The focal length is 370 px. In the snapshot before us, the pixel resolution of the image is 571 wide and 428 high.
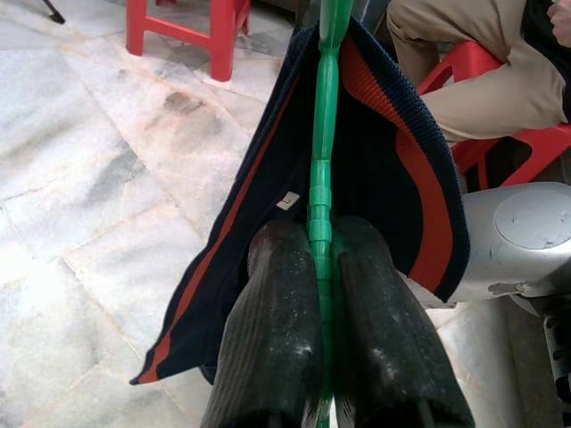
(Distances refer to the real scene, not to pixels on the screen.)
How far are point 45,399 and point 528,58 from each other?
46.23 inches

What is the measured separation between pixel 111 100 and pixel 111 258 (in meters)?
0.489

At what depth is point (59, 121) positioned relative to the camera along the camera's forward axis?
0.940 meters

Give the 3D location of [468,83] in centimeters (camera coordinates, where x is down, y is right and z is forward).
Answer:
(-29.1, 40.1, 79.6)

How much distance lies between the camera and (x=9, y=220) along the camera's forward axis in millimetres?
788

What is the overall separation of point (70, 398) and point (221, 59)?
975mm

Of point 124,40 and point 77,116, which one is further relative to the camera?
point 124,40

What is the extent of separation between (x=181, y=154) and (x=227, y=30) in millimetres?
401

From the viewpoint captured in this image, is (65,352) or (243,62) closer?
(65,352)

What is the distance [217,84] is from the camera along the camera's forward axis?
1.180m

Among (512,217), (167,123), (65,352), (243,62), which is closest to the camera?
(512,217)

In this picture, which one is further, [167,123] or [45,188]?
[167,123]

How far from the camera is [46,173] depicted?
0.863 metres

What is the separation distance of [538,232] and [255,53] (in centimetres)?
127.2

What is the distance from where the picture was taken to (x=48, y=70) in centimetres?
101.1

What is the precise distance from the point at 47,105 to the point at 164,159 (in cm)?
34.0

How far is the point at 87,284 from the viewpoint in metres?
0.765

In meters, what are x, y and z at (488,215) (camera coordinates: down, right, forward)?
(0.001, 0.136, 0.244)

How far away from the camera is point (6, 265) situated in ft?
2.438

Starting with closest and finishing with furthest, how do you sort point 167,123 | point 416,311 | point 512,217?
point 416,311, point 512,217, point 167,123

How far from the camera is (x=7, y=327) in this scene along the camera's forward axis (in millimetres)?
689

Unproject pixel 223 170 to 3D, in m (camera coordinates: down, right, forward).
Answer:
(-0.120, -0.184, 1.009)

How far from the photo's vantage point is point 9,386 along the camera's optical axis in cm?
64.4
